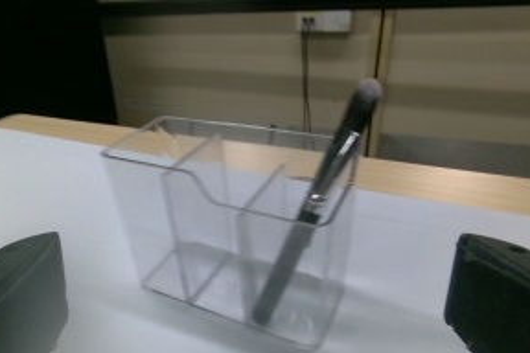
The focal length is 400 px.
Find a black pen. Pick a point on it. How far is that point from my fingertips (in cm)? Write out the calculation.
Where the fingertips would meet: pixel (249, 242), depth ≈ 11.2 cm
Black pen: pixel (345, 142), depth ≈ 19.4 cm
Forward = object depth - fingertip depth = 19.4 - 11.2 = 8.2 cm
Right of the fingertips ≈ 5.3 cm
Down from the fingertips ≈ -4.4 cm
Total distance = √(forward² + right² + down²) = √(8.2² + 5.3² + (-4.4)²) = 10.7 cm
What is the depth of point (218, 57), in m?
1.478
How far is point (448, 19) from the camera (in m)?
1.136
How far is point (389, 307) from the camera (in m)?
0.239
